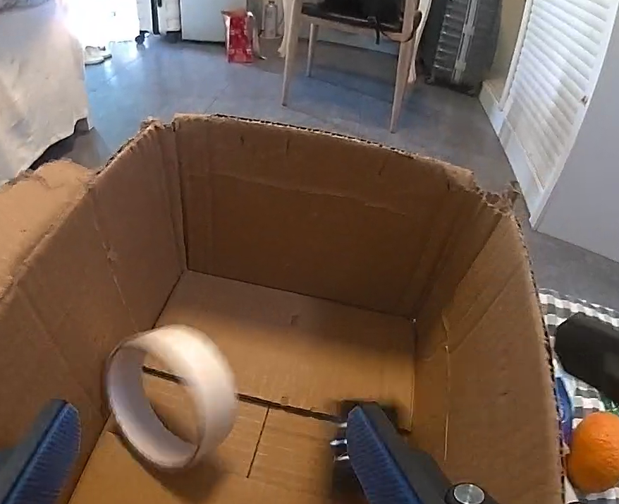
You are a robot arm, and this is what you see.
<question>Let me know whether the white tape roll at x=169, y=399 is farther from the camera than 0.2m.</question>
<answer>yes</answer>
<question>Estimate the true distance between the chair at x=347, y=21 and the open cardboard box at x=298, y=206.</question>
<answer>The distance is about 1.376m.</answer>
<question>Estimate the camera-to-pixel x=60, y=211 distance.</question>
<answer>It's 0.189m away.</answer>
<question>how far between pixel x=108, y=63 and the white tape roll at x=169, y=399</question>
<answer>2.330m or so.</answer>
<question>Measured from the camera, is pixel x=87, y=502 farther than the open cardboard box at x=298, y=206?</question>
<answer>no</answer>
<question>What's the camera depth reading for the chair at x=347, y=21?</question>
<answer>Its depth is about 1.410m.</answer>
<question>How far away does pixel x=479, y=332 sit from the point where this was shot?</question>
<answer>The depth is 0.236m.</answer>
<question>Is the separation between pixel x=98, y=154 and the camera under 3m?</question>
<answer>yes</answer>
